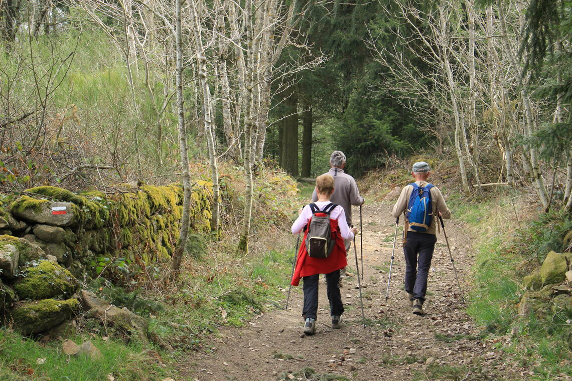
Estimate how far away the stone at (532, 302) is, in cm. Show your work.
Endpoints: (517, 309), (551, 298)
Physical size ~ 40.6 cm
Size in pixels = sqrt((551 - 517)**2 + (309 - 298)**2) = 36 px
Focal length ~ 480 px
Distance from the camera = focal length * physical size / size in pixels = 480 * 40.6 / 36 = 541.3 cm
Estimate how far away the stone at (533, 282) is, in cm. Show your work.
Endpoints: (522, 282), (542, 282)
Physical size ~ 24.9 cm
Size in pixels = 542 - 522 = 20 px
Distance from the camera = focal length * physical size / size in pixels = 480 * 24.9 / 20 = 597.6 cm
